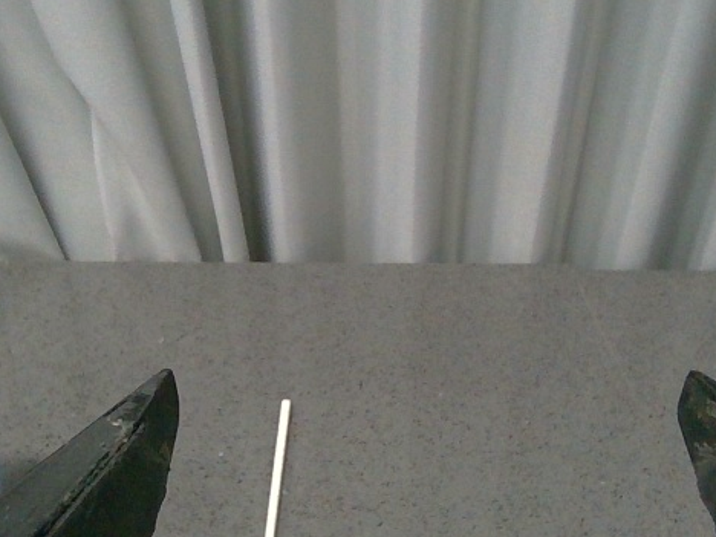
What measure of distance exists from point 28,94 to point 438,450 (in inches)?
20.97

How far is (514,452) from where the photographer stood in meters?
0.449

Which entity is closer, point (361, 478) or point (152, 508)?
point (152, 508)

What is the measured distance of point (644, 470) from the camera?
43.2cm

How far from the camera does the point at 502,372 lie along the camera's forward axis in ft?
1.712

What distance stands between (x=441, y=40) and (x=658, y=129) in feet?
0.771

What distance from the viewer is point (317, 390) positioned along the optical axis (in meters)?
0.506

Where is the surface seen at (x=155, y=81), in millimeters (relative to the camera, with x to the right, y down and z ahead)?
(-199, -184, 595)

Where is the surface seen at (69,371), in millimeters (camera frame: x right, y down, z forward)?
(-251, 89, 534)

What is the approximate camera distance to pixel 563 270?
2.181 ft

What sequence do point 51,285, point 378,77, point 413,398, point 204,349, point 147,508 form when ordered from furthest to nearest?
point 51,285, point 378,77, point 204,349, point 413,398, point 147,508

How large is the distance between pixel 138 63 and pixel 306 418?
0.365 meters

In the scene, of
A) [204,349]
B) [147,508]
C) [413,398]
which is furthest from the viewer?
[204,349]

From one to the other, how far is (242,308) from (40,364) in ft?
0.607

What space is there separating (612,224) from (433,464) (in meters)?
0.382

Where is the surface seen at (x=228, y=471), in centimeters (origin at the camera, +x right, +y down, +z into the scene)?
(-9.2, 14.5, 43.9)

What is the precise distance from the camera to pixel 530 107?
59.3 cm

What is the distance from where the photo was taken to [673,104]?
0.578 m

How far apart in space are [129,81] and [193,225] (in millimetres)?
176

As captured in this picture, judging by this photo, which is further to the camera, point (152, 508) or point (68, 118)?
point (68, 118)

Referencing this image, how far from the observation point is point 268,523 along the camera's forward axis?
0.400 metres

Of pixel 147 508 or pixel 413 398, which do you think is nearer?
pixel 147 508

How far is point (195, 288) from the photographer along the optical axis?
0.640 metres
